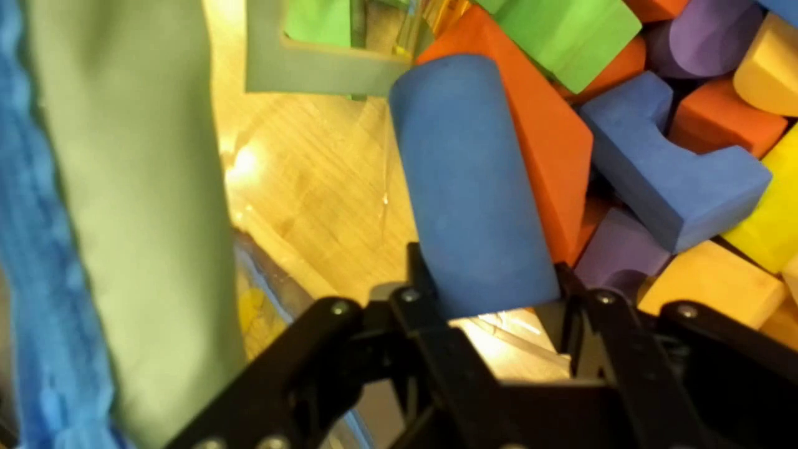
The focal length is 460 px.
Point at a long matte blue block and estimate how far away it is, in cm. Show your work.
Location: (475, 211)
Edge pixels: (411, 203), (525, 171)
Span in pixels = √((525 - 411)² + (203 - 171)²) = 118 px
Physical span ≈ 3.5 cm
Distance from the camera = focal length × physical span / span in pixels = 460 × 3.5 / 118 = 13.6 cm
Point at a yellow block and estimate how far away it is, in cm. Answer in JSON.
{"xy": [707, 276], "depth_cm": 22.2}
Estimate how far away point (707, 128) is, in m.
0.207
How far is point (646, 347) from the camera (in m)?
0.096
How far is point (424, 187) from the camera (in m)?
0.137
